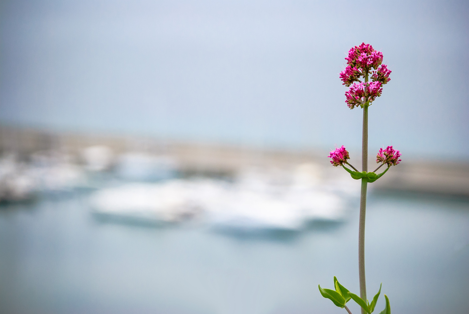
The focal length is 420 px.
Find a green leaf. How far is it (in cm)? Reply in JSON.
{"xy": [333, 296], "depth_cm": 41.2}
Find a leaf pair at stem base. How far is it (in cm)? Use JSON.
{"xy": [364, 175], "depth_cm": 37.6}
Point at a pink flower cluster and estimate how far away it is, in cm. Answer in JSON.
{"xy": [361, 69], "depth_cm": 39.6}
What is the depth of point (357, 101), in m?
0.386
